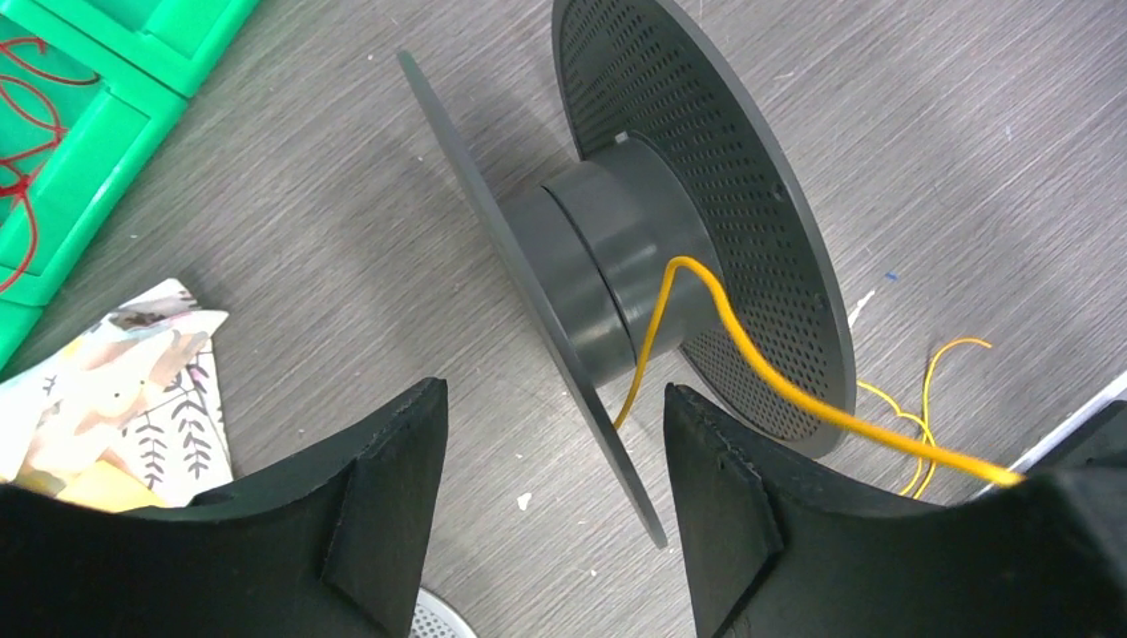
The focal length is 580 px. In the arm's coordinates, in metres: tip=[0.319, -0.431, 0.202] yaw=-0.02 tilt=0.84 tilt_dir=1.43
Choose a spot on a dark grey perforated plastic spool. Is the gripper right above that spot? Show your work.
Dark grey perforated plastic spool: pixel (678, 186)
Spot straight below the gripper: (515, 340)
Error right in the picture ~ 0.046 m
Error up in the picture ~ 0.061 m
Picture right, in the arm's axes = (cos(yaw), sin(yaw)) = (cos(-0.02), sin(-0.02)) = (1.000, -0.020)
Picture up, in the arm's axes = (-sin(yaw), cos(yaw)) = (0.020, 1.000)
Move = error right * picture right + error up * picture up = 0.046 * (1.000, -0.020) + 0.061 * (0.020, 1.000) = (0.047, 0.060) m
Target = tip + move = (0.319, -0.431) + (0.047, 0.060) = (0.366, -0.371) m
Length of the move = sqrt(0.047**2 + 0.060**2) = 0.076 m
Lined up (within 0.02 m)? 0.076 >= 0.02, so no
